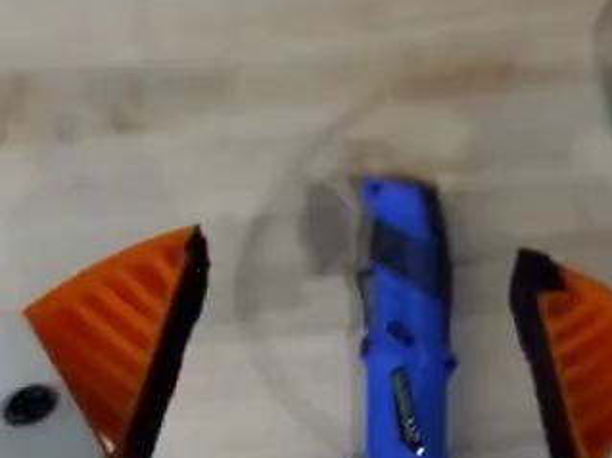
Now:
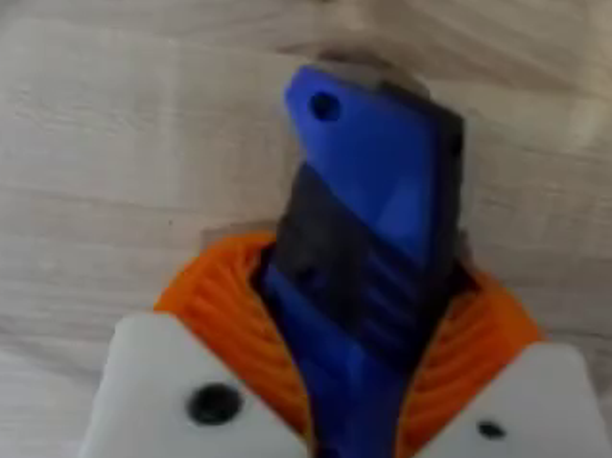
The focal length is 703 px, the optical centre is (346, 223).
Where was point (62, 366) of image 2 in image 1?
[278, 356]
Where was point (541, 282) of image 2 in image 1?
[494, 256]
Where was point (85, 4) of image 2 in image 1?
[263, 185]
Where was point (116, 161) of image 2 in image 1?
[286, 247]
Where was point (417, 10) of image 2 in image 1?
[395, 150]
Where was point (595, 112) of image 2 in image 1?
[487, 170]
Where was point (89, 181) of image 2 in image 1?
[276, 259]
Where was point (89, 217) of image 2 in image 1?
[279, 276]
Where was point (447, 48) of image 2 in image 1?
[413, 162]
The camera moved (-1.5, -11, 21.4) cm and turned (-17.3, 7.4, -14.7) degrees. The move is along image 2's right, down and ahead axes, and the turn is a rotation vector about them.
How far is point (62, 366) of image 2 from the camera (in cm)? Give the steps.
Match in image 1: (278, 356)
Lens distortion: small
Corrected for the turn = (278, 356) rotated by (17.3, -7.4, 14.7) degrees = (181, 111)
Parallax in y = 111 - 366 = -255 px
Pixels from centre = 111 - 223 = -112 px
Depth = (focal length * move down - pixels from centre * move ahead) / parallax = (703 * (-11) - (-112) * 21.4) / (-255) = (-7733 - (-2396.8)) / (-255) = -5336.2 / (-255) = 20.9 cm
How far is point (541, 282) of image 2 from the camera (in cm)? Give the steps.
Match in image 1: (494, 256)
Lens distortion: small
Corrected for the turn = (494, 256) rotated by (17.3, -7.4, 14.7) degrees = (418, 69)
Parallax in y = 69 - 282 = -213 px
Pixels from centre = 69 - 223 = -154 px
Depth = (focal length * move down - pixels from centre * move ahead) / parallax = (703 * (-11) - (-154) * 21.4) / (-213) = (-7733 - (-3295.6)) / (-213) = -4437.4 / (-213) = 20.8 cm
